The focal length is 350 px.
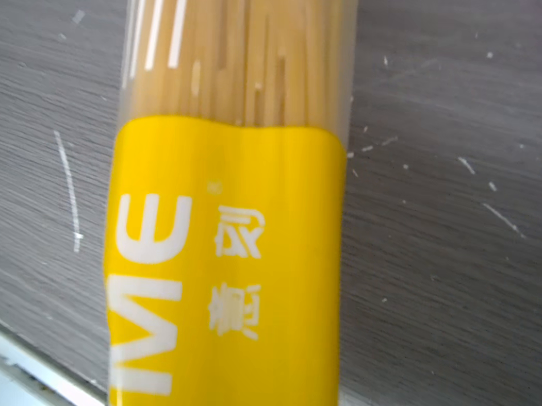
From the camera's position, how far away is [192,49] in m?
0.076

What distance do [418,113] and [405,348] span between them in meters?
0.106

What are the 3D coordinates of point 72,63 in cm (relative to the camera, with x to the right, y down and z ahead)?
(-13.6, -8.9, 21.6)

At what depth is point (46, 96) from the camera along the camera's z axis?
0.713 ft

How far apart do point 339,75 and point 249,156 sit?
31 millimetres

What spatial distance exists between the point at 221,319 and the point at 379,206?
0.137 m

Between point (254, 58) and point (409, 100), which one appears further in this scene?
point (409, 100)

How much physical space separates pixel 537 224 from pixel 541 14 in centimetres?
9.1

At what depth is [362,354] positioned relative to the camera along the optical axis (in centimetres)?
17.7

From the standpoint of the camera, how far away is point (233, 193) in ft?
0.222

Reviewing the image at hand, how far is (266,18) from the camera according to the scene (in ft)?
0.264

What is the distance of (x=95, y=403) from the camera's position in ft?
0.638

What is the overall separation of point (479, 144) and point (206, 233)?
0.160 meters

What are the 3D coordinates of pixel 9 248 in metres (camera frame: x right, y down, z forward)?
(-0.179, 0.029, 0.213)

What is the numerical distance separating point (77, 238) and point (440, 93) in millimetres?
218

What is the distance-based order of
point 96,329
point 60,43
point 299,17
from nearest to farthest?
point 299,17 < point 96,329 < point 60,43

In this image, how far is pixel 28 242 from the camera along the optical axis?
0.211 meters

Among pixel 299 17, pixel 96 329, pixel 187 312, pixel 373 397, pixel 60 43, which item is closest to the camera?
pixel 187 312

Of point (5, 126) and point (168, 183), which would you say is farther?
point (5, 126)

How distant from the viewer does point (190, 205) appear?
0.064 m

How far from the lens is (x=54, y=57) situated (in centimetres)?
21.9

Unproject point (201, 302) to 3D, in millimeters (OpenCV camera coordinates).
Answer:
(-13, 16, 60)
